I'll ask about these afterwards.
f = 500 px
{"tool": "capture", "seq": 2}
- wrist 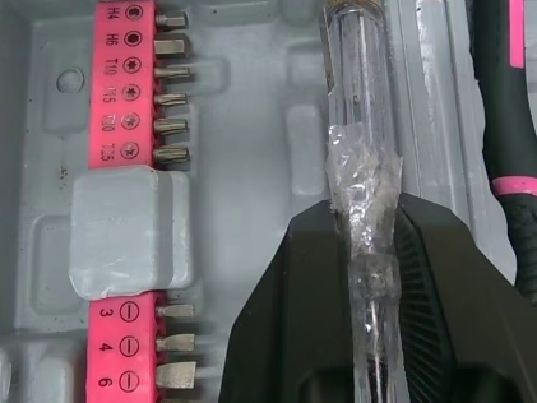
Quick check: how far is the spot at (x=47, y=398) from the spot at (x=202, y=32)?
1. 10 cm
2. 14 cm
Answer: 1
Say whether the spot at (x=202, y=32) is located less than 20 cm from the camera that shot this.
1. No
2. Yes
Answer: 2
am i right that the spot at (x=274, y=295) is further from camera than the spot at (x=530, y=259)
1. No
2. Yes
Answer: 1
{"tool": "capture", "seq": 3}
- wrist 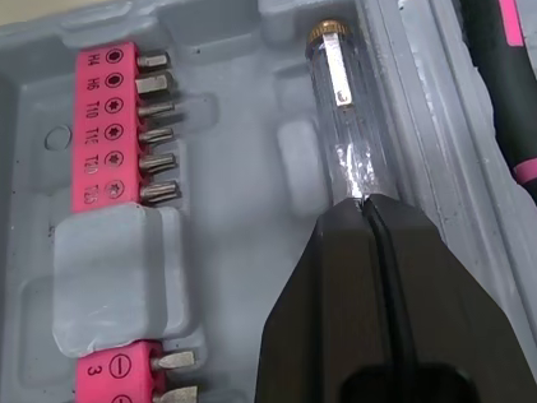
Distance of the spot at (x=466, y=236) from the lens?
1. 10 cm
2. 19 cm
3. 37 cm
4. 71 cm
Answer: 1
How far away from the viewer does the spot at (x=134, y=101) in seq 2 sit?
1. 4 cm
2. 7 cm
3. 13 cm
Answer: 3
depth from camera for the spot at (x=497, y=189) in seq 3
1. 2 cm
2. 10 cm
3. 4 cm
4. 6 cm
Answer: 2
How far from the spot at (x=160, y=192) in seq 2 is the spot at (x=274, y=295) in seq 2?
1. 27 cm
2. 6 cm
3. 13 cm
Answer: 2
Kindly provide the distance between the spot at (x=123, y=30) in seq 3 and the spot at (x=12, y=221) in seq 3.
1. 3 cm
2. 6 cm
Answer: 2
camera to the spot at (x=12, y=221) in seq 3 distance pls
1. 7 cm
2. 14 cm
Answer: 2
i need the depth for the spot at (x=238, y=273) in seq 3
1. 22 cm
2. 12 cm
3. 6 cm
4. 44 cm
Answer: 2
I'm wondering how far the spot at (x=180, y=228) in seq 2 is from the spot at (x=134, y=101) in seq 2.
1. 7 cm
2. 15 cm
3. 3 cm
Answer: 3
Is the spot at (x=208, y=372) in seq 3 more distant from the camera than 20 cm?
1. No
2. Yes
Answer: 1
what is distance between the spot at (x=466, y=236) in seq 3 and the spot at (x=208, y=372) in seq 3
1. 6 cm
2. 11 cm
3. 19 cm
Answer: 1
